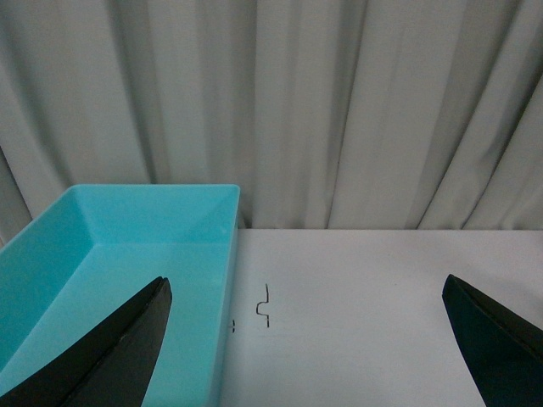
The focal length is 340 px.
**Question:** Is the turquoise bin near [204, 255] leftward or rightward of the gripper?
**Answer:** left

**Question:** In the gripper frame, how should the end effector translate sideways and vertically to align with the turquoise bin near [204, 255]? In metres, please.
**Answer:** 0.106 to the left, 0.240 down

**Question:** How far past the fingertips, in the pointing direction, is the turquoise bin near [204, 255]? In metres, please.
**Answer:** 0.319

